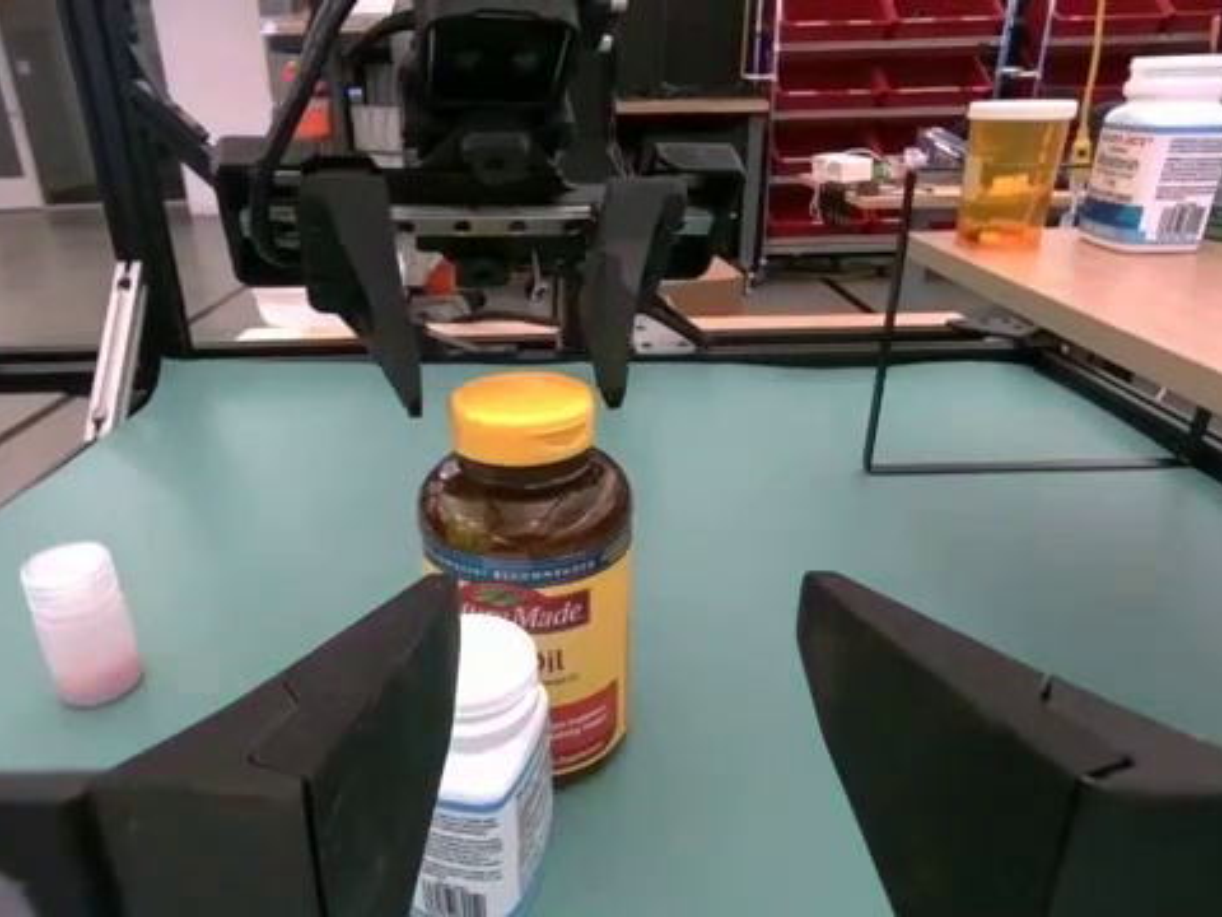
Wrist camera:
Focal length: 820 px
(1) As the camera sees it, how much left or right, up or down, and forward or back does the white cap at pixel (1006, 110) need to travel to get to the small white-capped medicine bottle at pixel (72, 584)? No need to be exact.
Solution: 16 in left, then 8 in down, then 2 in back
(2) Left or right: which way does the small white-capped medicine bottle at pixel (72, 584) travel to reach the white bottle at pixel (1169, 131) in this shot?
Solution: right
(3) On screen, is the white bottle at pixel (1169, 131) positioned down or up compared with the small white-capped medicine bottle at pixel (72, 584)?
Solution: up
